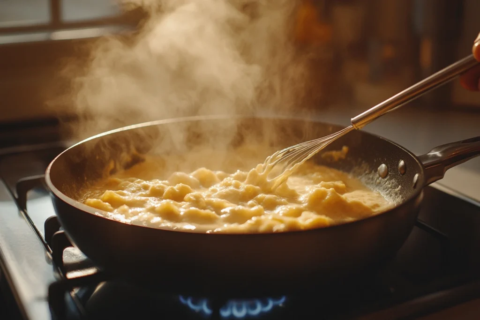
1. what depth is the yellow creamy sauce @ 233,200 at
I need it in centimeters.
56.0 centimeters.
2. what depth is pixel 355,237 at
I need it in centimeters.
43.6 centimeters.
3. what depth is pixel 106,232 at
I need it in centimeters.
44.4 centimeters.
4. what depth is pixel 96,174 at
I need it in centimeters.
63.7 centimeters.
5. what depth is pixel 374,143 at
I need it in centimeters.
63.0 centimeters.
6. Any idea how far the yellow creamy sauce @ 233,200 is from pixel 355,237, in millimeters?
145 millimeters.
